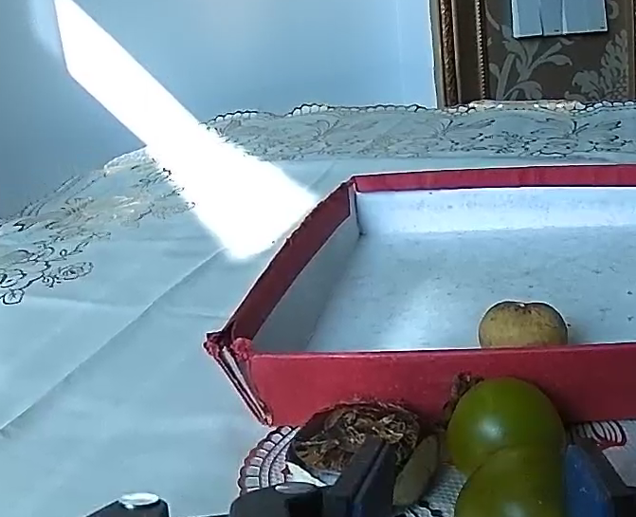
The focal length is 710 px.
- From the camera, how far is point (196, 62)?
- 92.0 cm.
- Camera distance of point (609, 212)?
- 36.1 cm.
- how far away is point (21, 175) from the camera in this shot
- 89.2 cm.
